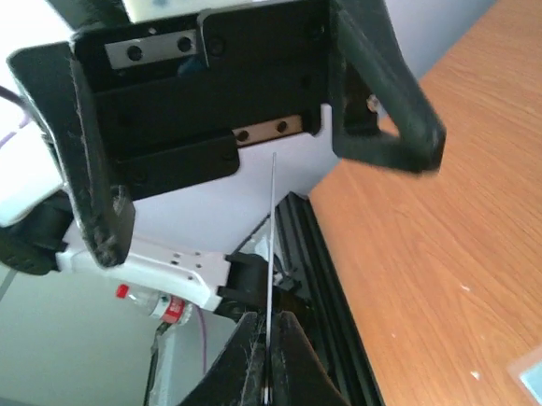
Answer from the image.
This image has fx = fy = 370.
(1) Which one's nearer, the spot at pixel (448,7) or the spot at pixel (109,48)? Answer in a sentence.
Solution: It looks like the spot at pixel (109,48) is nearer.
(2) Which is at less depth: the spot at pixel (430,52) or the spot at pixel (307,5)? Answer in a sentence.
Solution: The spot at pixel (307,5) is closest.
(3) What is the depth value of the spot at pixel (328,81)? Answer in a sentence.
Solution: It's about 16.6 centimeters away.
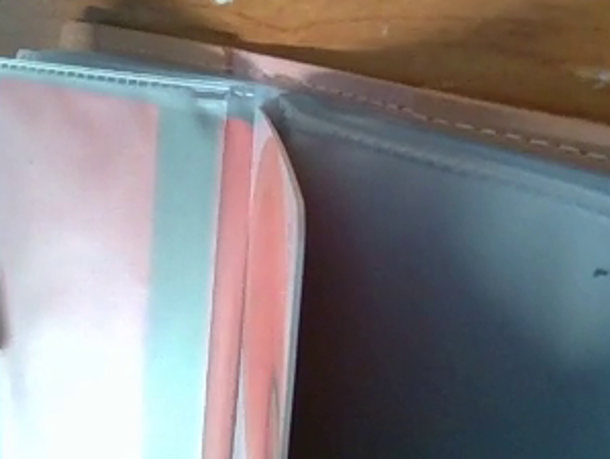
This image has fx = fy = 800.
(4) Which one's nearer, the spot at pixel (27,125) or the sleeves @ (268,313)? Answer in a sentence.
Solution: It looks like the sleeves @ (268,313) is nearer.
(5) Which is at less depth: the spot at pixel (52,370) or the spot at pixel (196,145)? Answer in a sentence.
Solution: The spot at pixel (196,145) is closest.
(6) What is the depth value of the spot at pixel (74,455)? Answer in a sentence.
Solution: It's about 15.5 centimeters away.
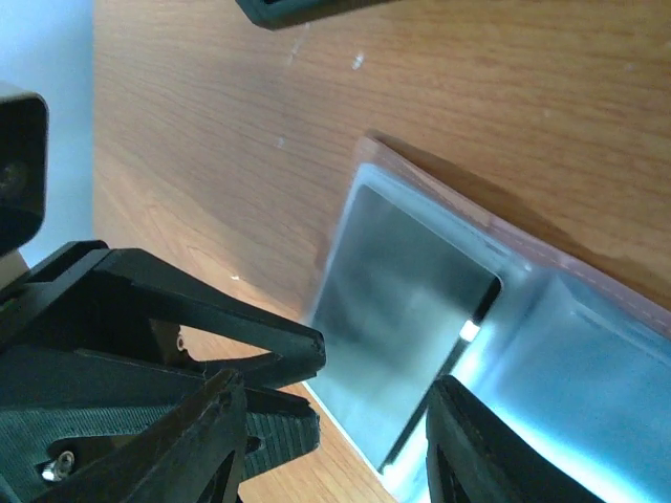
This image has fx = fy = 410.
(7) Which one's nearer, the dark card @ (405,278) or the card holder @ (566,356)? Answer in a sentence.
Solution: It looks like the card holder is nearer.
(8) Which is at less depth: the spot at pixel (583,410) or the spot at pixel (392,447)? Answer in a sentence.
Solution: The spot at pixel (583,410) is closest.
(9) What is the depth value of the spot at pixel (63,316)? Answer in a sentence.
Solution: It's about 12.1 centimeters away.
